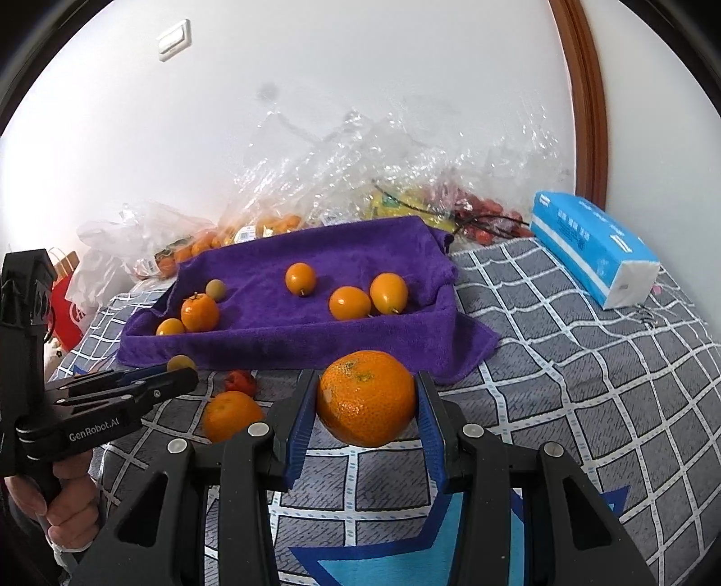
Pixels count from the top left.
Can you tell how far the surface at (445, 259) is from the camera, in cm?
22.6 cm
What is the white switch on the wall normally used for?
Turning lights on and off
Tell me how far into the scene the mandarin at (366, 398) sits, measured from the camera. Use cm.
9.7 cm
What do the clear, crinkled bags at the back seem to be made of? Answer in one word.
Plastic
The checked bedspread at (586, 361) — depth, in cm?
14.0 cm
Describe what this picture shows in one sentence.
A black gripper holds an orange fruit above a grey checked cloth, with more small fruits on and near a purple towel and bags of fruit behind it.
